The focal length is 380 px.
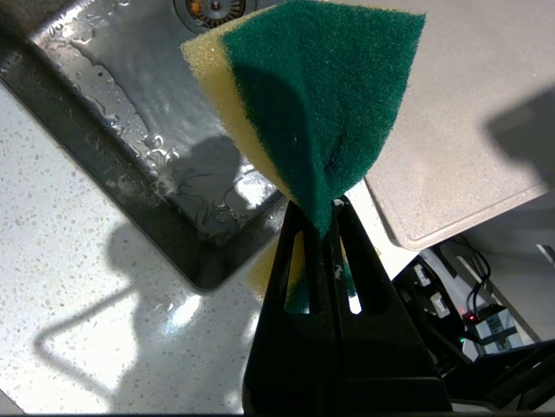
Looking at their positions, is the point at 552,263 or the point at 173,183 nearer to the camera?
the point at 173,183

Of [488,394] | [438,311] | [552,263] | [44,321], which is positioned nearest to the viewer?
[44,321]

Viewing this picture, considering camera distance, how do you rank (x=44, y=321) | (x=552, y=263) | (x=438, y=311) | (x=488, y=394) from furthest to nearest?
(x=438, y=311)
(x=552, y=263)
(x=488, y=394)
(x=44, y=321)

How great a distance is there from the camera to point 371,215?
0.336m

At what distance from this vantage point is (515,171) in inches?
13.31

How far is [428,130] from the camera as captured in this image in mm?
345

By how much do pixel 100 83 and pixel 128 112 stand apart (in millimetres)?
54

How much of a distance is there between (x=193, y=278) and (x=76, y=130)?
323 millimetres

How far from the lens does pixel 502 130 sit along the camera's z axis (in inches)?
13.59

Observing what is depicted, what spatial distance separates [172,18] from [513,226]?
81.0 cm

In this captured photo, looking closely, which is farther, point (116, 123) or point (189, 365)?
point (116, 123)

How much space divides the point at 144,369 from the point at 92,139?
0.336 m

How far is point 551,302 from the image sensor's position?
927mm

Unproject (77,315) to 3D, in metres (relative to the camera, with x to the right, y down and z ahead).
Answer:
(-0.157, 0.085, 0.297)

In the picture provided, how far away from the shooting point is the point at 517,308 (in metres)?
1.111

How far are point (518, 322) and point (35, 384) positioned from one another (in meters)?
1.325

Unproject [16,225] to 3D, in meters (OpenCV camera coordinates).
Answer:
(-0.202, 0.013, 0.295)

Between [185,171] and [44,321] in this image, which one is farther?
[185,171]

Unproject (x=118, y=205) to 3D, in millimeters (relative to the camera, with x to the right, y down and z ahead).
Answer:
(-128, -2, 307)

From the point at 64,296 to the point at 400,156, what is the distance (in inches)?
12.05

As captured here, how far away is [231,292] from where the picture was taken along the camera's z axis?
314 mm

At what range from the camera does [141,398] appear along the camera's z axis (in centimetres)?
30.1

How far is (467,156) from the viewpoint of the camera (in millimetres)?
342
